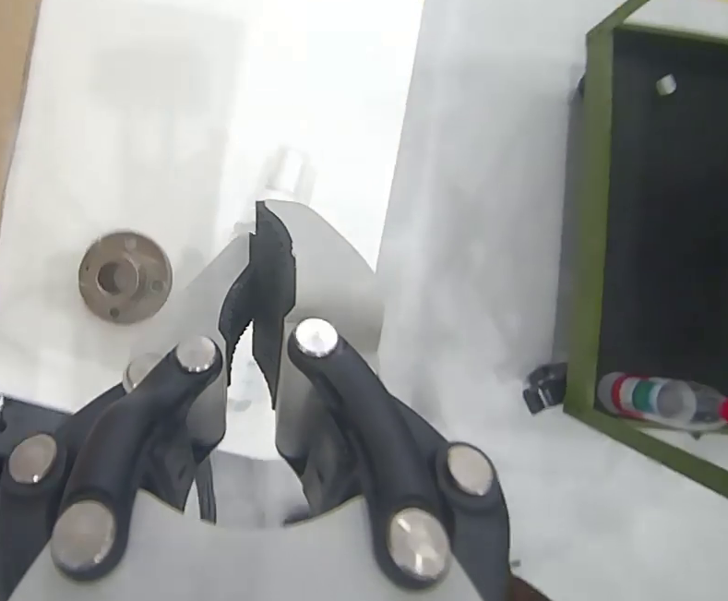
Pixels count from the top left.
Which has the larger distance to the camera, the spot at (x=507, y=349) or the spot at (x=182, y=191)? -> spot at (x=507, y=349)
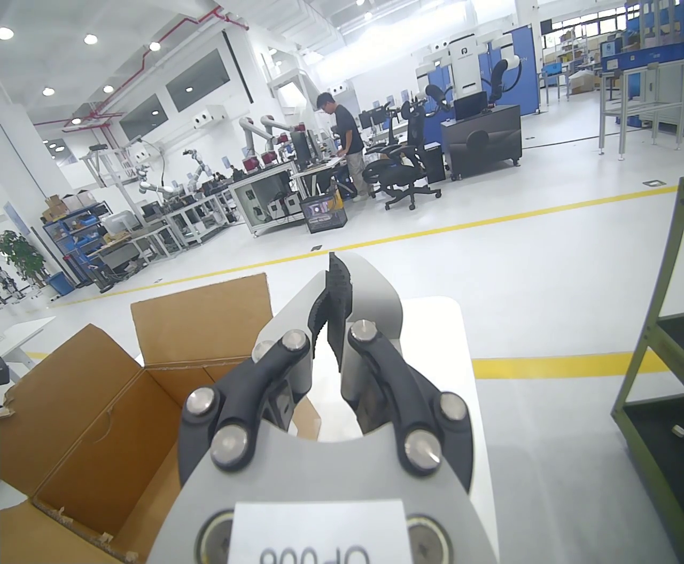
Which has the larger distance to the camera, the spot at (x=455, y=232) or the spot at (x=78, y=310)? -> spot at (x=78, y=310)
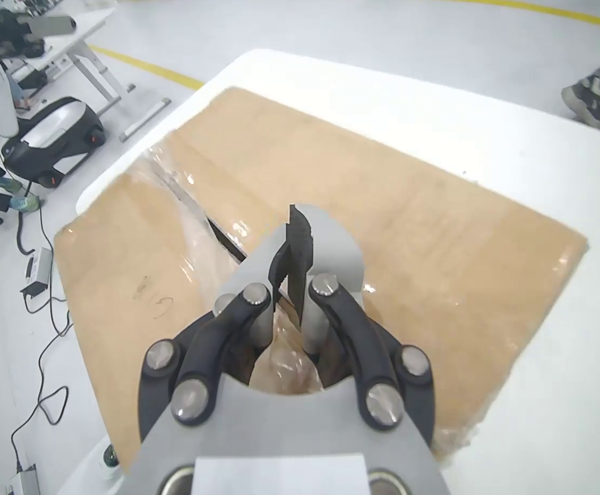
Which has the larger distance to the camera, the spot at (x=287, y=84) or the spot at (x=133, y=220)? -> spot at (x=287, y=84)
